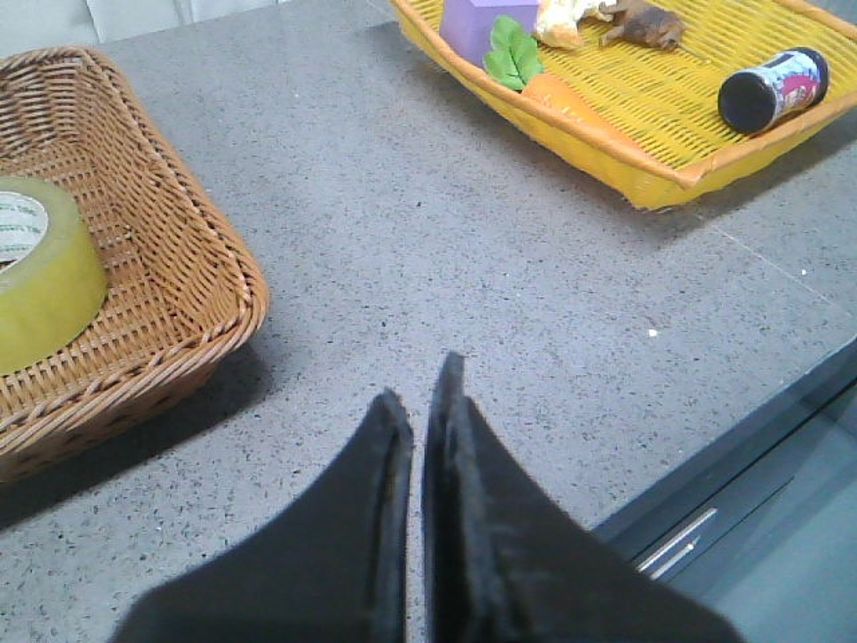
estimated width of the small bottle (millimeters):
41
